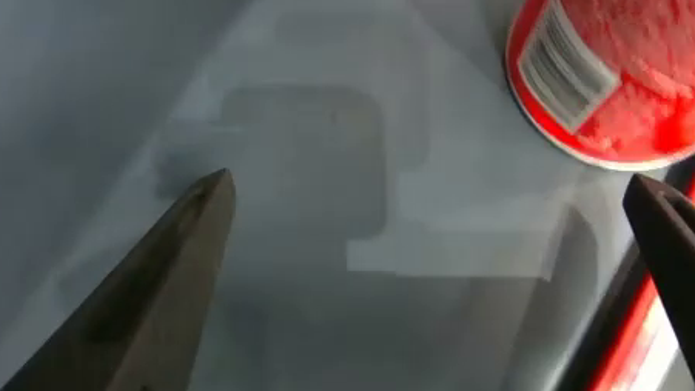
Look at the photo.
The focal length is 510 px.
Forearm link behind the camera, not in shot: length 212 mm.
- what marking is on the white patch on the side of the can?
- It has a barcode of dark parallel lines.
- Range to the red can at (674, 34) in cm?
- approximately 8.9 centimeters
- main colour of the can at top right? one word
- Red
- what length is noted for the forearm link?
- 212 mm
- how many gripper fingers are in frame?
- Two gripper fingers are in frame.
